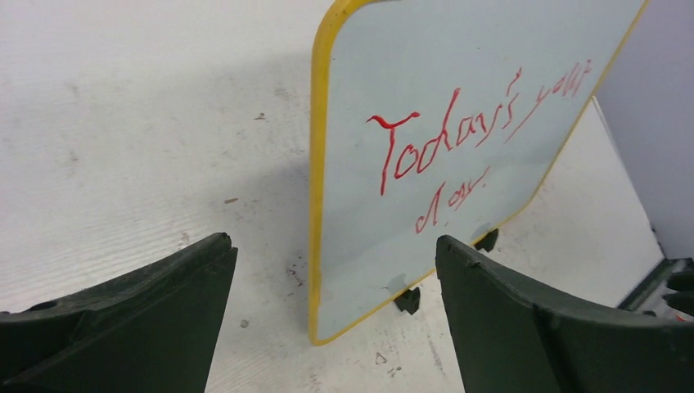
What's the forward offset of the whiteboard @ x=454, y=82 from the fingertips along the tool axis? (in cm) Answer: 10.0 cm
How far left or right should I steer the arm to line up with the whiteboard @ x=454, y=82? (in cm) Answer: 6.7 cm to the right
